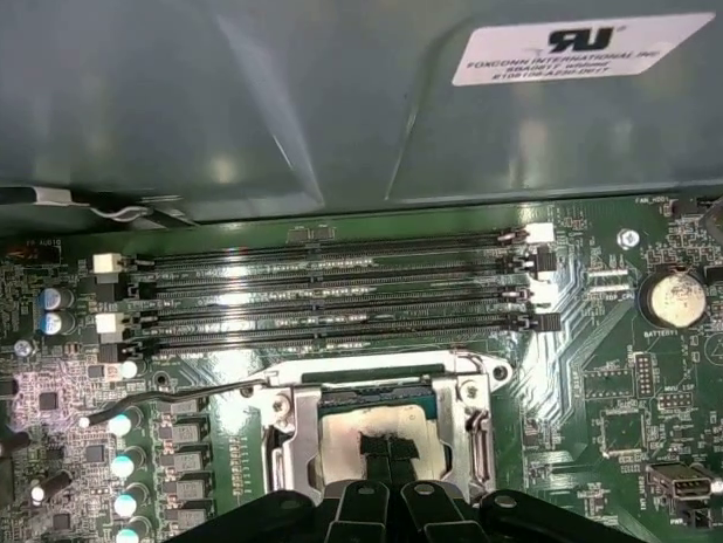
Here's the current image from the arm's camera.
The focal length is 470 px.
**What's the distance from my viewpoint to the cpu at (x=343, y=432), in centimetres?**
16.5 cm.

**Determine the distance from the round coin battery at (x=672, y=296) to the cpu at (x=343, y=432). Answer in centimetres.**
13.0 cm.

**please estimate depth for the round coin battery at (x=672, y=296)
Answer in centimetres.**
17.0 cm.

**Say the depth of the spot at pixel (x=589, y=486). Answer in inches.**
6.8 in.

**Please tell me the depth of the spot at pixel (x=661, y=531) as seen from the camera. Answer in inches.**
6.8 in.

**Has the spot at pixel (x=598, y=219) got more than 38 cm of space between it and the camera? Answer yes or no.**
No.

